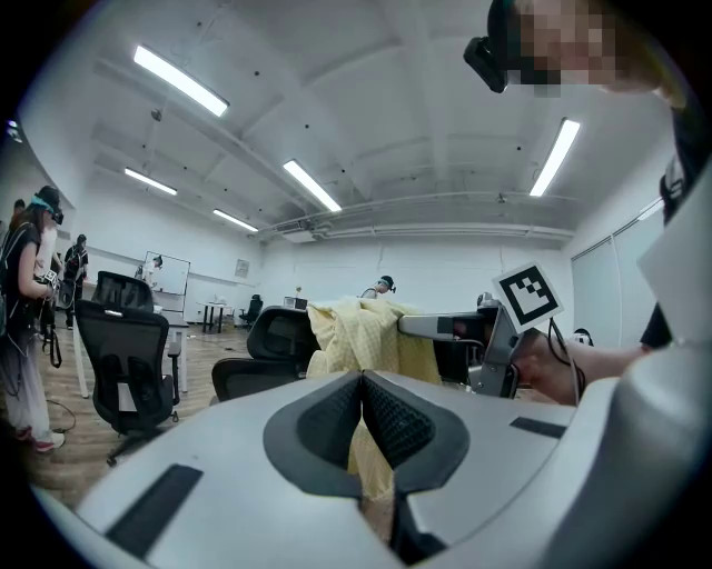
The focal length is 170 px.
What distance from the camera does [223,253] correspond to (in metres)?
4.402

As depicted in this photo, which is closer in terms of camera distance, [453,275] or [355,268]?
[453,275]

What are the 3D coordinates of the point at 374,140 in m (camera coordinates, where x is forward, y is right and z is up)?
(2.248, 0.278, 2.383)

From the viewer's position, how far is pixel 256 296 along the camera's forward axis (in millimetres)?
5479

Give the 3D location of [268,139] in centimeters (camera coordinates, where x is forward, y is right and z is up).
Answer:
(214.2, -152.0, 251.2)

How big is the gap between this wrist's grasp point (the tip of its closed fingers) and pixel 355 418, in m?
0.039

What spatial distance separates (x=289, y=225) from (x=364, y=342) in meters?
4.861

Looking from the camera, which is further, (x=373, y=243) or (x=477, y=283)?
(x=373, y=243)

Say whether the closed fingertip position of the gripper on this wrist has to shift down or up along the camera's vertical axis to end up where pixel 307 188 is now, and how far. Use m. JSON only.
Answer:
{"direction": "up", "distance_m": 1.571}

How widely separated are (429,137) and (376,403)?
328.9 centimetres

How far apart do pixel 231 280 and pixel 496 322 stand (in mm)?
6234

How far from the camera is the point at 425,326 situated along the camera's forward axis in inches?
8.12

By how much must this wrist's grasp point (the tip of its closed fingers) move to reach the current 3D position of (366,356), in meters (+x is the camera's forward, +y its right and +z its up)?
(0.083, 0.003, -0.032)

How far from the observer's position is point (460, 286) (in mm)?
2930

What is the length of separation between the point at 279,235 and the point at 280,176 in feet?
8.172

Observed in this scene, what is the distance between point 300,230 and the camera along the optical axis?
4171 mm

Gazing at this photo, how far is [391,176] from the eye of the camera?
3.002 meters

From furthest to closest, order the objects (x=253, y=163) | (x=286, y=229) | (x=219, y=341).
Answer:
(x=286, y=229), (x=219, y=341), (x=253, y=163)

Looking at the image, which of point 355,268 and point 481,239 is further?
point 355,268

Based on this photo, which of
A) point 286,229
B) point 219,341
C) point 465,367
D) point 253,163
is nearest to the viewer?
point 465,367

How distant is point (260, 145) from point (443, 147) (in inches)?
123.14

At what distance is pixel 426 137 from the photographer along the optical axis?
6.667ft

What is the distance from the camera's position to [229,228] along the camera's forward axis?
14.838ft

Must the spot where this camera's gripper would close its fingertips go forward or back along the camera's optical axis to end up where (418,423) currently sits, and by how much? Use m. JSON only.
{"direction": "back", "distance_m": 0.054}

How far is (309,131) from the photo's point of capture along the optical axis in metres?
2.086

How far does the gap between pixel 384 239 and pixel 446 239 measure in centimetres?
134.7

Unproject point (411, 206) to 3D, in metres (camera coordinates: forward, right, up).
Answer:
(3.259, 1.128, 1.675)
